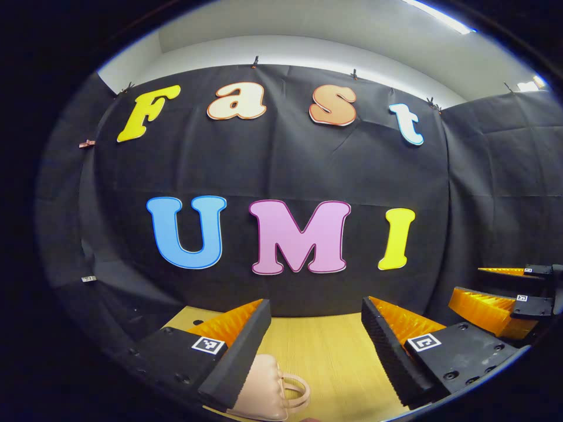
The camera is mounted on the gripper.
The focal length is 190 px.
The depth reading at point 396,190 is 24 inches.
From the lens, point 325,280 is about 26 inches away.
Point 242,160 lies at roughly 25 inches from the camera.
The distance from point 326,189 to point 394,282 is 21 inches.
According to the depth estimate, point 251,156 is 25 inches from the camera.
